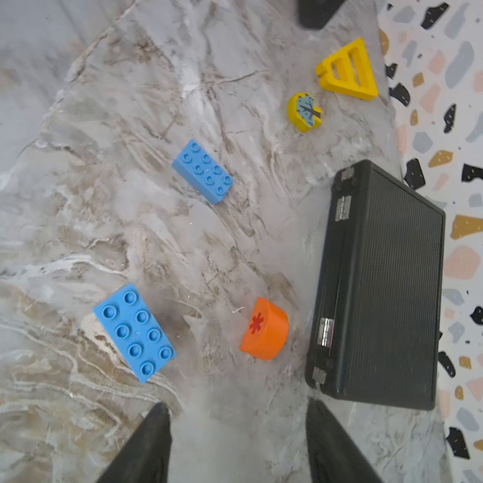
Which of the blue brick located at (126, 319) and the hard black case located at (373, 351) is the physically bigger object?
the hard black case
